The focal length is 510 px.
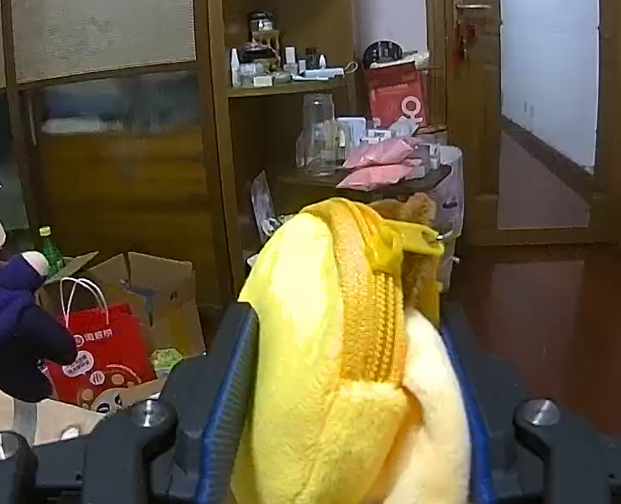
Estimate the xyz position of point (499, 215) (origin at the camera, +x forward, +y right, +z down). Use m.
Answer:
(1.935, 0.752, -0.136)

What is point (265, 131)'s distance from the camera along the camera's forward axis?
1.497 metres

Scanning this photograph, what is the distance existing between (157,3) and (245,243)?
705 mm

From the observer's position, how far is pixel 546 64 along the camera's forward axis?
167.2cm

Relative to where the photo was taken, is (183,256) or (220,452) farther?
(183,256)

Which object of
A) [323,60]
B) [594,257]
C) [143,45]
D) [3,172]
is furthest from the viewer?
[594,257]

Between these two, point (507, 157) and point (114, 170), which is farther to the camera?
point (507, 157)

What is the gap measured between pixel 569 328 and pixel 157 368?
3.824 feet

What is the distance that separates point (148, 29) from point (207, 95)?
255 mm

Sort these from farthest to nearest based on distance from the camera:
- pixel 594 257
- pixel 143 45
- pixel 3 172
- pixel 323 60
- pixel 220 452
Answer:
pixel 594 257, pixel 3 172, pixel 323 60, pixel 143 45, pixel 220 452

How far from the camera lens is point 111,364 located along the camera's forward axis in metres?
1.043

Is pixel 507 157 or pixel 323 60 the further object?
pixel 507 157

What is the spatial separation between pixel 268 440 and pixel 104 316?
102.8cm

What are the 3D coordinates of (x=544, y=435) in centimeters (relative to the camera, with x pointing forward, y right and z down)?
(6.9, 3.5, 2.9)

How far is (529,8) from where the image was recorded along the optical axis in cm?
160.1

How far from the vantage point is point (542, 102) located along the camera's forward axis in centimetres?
173.1

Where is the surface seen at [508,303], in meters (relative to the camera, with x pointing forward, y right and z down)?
(1.576, 0.642, 0.181)

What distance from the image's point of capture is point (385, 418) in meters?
0.084

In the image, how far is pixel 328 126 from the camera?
4.199ft

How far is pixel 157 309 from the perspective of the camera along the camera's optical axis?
3.990ft

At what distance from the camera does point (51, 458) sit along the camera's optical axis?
7.4 cm

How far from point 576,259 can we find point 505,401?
6.578 feet

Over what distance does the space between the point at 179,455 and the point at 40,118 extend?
1.688m
